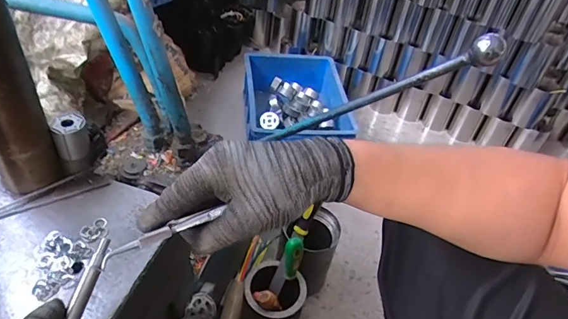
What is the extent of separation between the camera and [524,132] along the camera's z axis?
1.259 m

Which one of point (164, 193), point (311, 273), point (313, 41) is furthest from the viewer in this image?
point (313, 41)

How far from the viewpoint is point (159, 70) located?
1.865 ft

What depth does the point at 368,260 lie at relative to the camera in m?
1.029

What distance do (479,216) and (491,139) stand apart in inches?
42.18

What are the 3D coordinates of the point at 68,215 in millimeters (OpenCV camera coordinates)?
(-244, 63, 476)

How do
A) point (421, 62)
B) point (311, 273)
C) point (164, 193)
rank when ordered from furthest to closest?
point (421, 62), point (311, 273), point (164, 193)

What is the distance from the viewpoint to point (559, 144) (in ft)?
4.620

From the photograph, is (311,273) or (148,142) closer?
(148,142)

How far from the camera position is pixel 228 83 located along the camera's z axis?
4.769ft

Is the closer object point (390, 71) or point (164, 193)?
point (164, 193)

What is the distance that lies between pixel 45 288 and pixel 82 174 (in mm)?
154

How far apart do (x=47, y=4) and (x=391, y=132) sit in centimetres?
106.9

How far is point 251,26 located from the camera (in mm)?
1702

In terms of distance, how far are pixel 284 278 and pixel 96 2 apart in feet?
1.773

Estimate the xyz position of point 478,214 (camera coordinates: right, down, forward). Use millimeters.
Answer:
(177, 50, 386)

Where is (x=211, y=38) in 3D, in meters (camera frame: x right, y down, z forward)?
(-0.246, -0.407, 1.419)

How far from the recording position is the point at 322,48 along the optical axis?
1.526 meters

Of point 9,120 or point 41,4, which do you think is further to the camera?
point 41,4

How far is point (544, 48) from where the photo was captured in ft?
3.747

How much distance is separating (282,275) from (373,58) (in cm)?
95.4

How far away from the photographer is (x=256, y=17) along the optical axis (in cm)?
169.2

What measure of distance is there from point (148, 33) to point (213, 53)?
0.906 m
